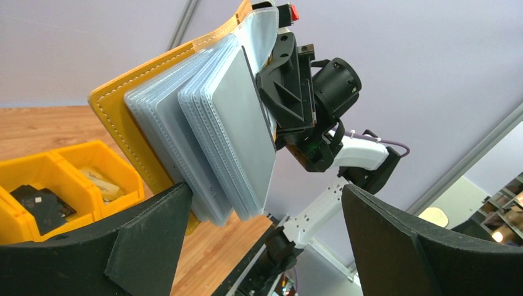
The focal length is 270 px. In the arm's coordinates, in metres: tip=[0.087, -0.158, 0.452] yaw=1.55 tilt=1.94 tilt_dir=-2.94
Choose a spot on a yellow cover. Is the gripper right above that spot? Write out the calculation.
Yellow cover: at (106, 98)
Going straight down, the gripper lands at: (254, 199)
Gap right in the picture ≈ -0.084 m
Gap up in the picture ≈ -0.018 m (as if seen from straight overhead; perspective puts the point's pixel above the landing spot)
Picture right, in the arm's axes = (cos(yaw), sin(yaw)) = (cos(1.55), sin(1.55)) = (0.021, 1.000)
Picture up, in the arm's axes = (-sin(yaw), cos(yaw)) = (-1.000, 0.021)
Move = gap right × picture right + gap up × picture up = -0.084 × (0.021, 1.000) + (-0.018) × (-1.000, 0.021) = (0.016, -0.084) m
New position = tip + move = (0.087, -0.158) + (0.016, -0.084) = (0.103, -0.242) m
Distance to move = √(0.016² + (-0.084)²) = 0.086 m
Lined up (within 0.02 m)? 0.086 ≥ 0.02, so no
